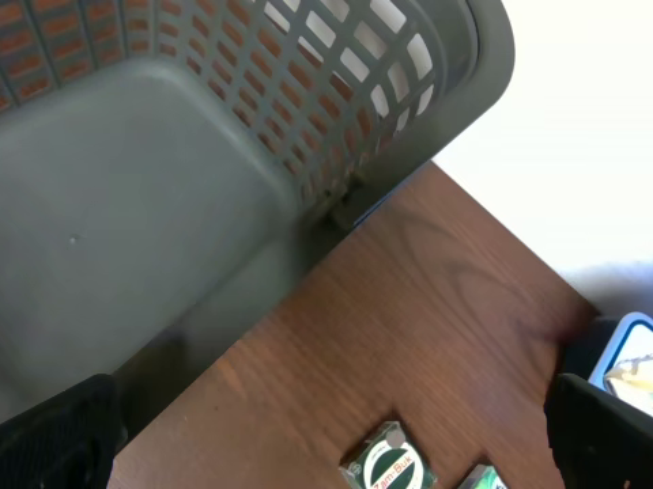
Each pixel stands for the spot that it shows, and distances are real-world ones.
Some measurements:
[request] Please give distance of the point at (580, 432) from the point at (285, 37). Tell me briefly.
[reply] Approximately 31.6 cm.
[request] Please give distance of the point at (95, 125) from the point at (98, 288). Tell me briefly.
[reply] Approximately 14.2 cm.
[request] Please give distance of the point at (402, 272) from the point at (565, 114). Tell me briefly.
[reply] Approximately 22.2 cm.
[request] In this picture, how far from the camera is the point at (285, 37)? Tell me briefly.
[reply] Somewhere near 32.3 cm.
[request] The point at (176, 409) is how far from the camera? Tell me briefly.
[reply] Looks like 36.6 cm.
[request] I'm trying to tell which is farther from the camera, the point at (95, 125) or the point at (580, 432). Tell me briefly.
[reply] The point at (95, 125).
